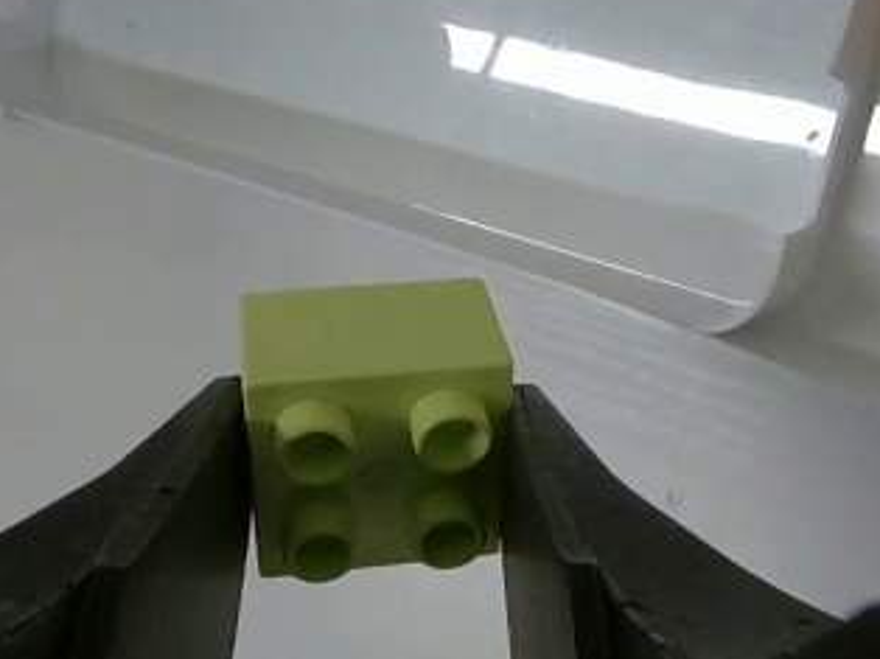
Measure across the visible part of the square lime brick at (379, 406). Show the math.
Real size ≈ 3.5 cm
Opposite edges: (370, 284), (391, 564)
Apparent size = √((391 − 370)² + (564 − 284)²) = 281 px
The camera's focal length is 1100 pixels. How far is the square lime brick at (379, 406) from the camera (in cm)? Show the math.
Distance from the camera = focal length × real size / apparent size = 1100 × 3.5 / 281 = 13.7 cm
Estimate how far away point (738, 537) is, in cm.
26.5
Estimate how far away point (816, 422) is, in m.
0.253
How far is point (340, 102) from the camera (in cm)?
31.2
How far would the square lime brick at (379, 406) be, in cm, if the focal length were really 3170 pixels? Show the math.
Distance from the camera = focal length × real size / apparent size = 3170 × 3.5 / 281 = 39.5 cm
